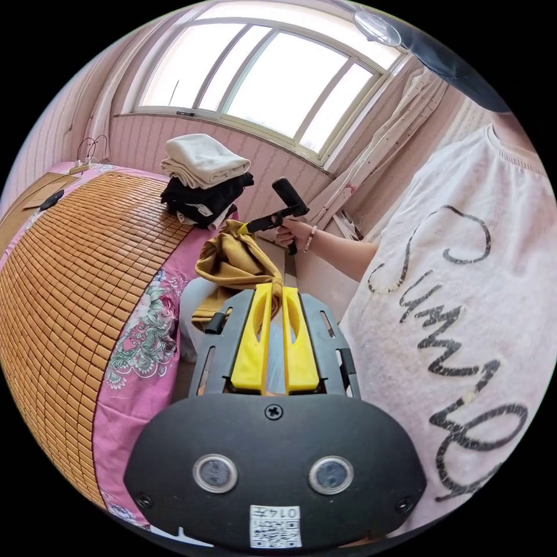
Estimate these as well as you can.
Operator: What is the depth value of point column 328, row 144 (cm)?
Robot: 108.1 centimetres
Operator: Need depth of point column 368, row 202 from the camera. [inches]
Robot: 44.1 inches
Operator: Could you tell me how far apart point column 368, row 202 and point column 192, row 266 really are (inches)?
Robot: 52.6 inches
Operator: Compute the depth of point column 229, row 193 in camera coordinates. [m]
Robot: 0.549 metres
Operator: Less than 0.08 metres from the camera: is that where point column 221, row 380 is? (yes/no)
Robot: Yes
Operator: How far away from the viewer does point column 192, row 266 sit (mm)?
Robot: 437 millimetres
